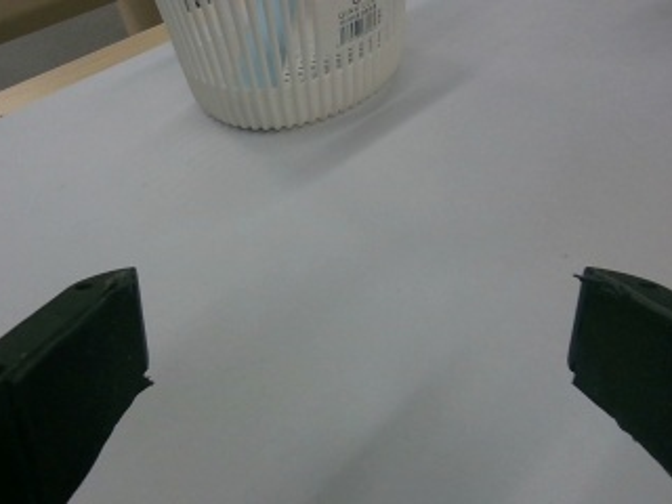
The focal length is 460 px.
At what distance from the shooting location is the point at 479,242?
0.708 ft

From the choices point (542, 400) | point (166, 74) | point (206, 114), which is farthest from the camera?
point (166, 74)

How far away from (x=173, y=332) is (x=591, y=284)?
165 mm

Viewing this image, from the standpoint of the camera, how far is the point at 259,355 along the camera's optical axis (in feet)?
0.606

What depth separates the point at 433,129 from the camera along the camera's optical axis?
0.276 metres

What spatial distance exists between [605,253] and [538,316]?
0.049m

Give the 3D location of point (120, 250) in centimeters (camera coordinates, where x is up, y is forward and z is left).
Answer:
(0.1, 23.0, 11.0)

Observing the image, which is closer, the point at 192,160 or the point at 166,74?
the point at 192,160

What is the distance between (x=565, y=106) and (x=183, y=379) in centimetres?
26.4

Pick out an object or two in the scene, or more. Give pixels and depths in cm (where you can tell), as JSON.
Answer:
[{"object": "white slatted plastic basket", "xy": [282, 57], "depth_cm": 24.3}, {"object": "barcode label", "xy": [364, 19]}]

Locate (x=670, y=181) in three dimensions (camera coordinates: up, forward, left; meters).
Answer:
(0.035, 0.231, -0.167)

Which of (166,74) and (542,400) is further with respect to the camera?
(166,74)

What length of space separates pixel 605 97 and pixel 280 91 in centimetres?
19.8

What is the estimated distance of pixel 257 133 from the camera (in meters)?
0.288

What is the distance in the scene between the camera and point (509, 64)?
12.47 inches

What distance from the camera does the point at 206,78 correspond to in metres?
0.267

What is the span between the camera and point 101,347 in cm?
7.7

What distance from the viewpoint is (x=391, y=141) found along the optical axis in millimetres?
272
